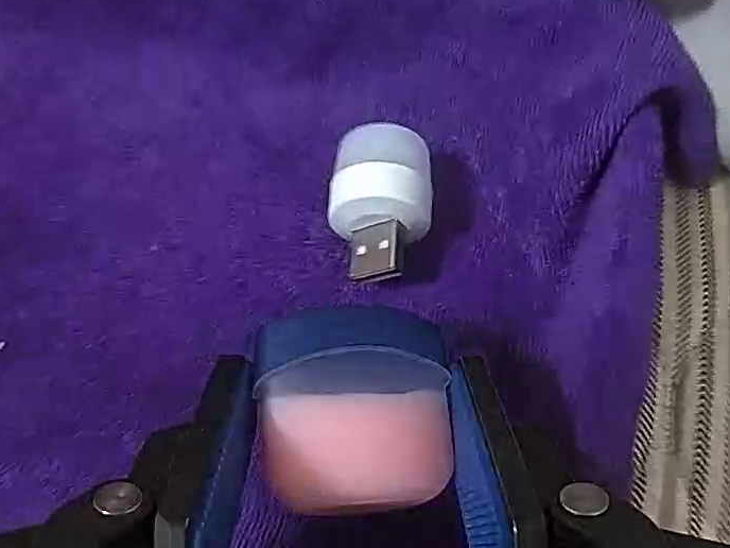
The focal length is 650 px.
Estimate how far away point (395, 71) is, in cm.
17.3
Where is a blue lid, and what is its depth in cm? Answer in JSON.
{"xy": [352, 335], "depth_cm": 11.2}
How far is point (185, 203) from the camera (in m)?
0.17
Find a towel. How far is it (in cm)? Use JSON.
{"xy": [84, 177], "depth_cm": 17.2}
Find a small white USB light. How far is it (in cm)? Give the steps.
Position in the image: (378, 193)
Edge pixels: (375, 278), (384, 122)
Size in the image = √((384 - 375)² + (278 - 122)²) = 156 px
Physical size ≈ 3.6 cm
Depth = focal length · physical size / size in the image = 650 · 3.6 / 156 = 15.0 cm
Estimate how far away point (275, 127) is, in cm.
17.7
